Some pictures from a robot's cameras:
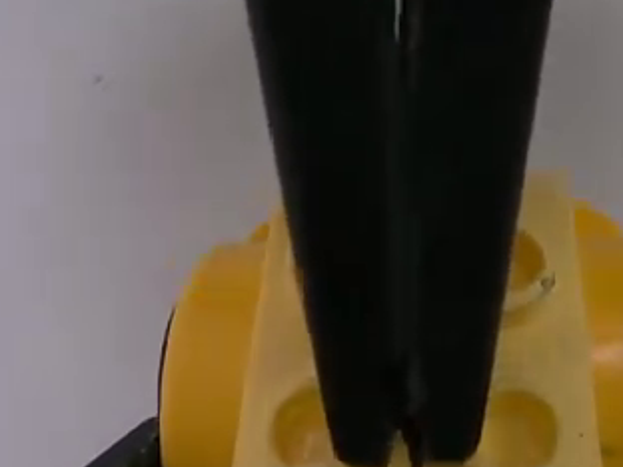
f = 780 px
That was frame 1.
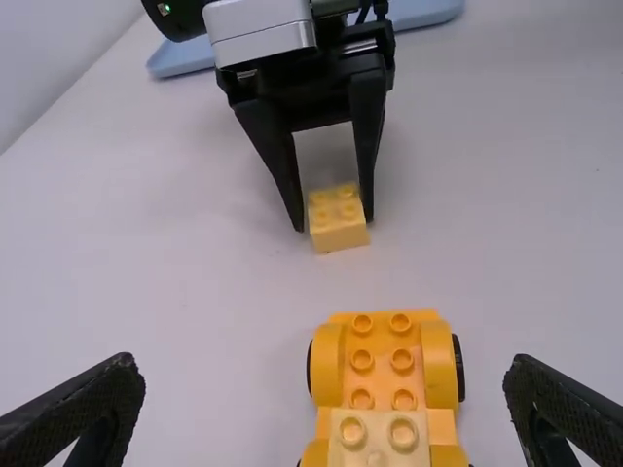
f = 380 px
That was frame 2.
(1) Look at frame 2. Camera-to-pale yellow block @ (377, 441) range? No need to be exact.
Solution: approx. 12 cm
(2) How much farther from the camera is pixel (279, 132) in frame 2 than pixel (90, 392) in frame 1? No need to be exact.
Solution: 9 cm
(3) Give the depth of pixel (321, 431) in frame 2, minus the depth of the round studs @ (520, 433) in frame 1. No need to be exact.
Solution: 7 cm
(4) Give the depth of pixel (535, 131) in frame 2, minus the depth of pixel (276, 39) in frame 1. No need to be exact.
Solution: 21 cm
